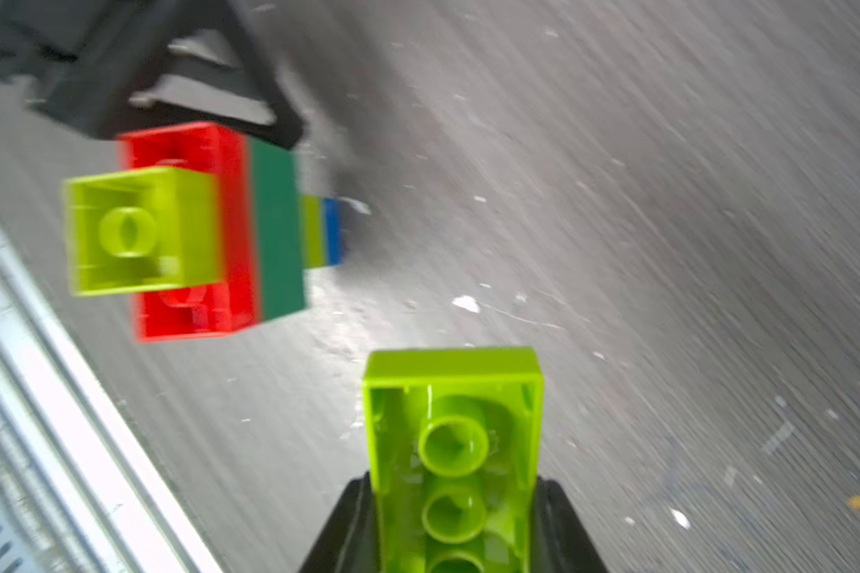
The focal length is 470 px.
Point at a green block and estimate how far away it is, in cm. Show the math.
Pixel: (452, 405)
Endpoints: (375, 499), (531, 494)
Apparent span = √((531 − 375)² + (499 − 494)²) = 156 px
Actual span ≈ 2.9 cm
Depth = focal length × actual span ÷ apparent span = 470 × 2.9 ÷ 156 = 8.7 cm
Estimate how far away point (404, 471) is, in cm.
8.8
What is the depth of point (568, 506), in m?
0.08
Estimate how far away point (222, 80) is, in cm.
17.8
